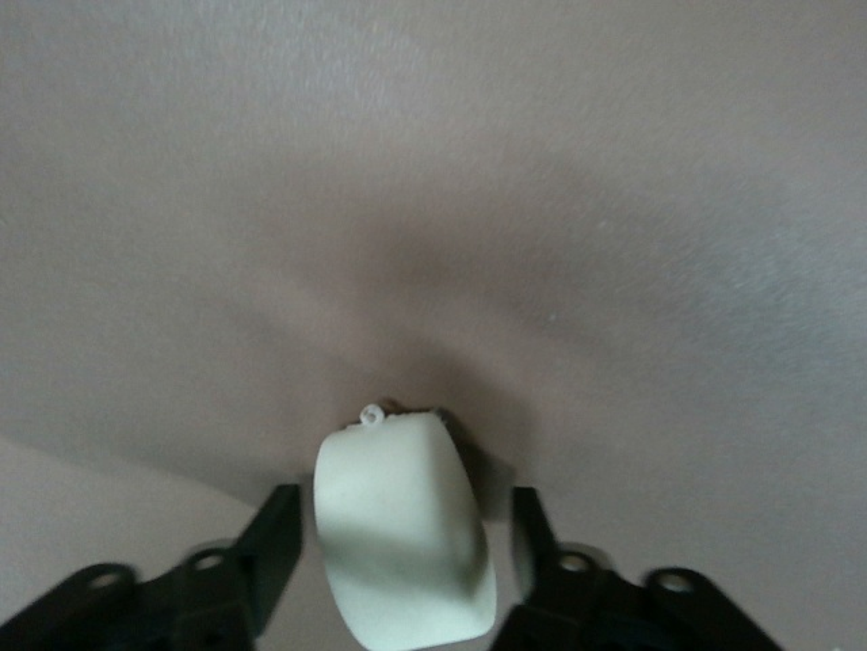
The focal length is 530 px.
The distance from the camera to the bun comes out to 4.6 inches.
